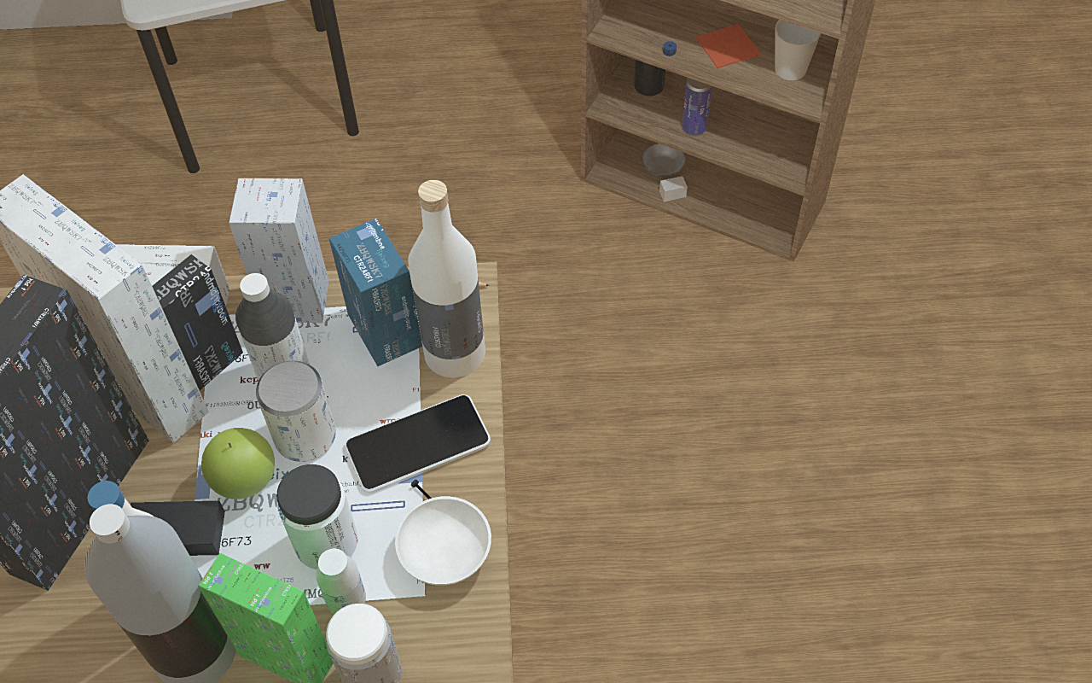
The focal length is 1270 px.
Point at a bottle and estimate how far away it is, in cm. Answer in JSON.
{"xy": [268, 325], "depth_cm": 142.9}
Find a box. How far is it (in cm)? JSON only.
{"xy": [376, 291], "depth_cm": 144.8}
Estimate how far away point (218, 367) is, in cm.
155.1
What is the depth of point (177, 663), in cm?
126.9
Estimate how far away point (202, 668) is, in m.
1.300
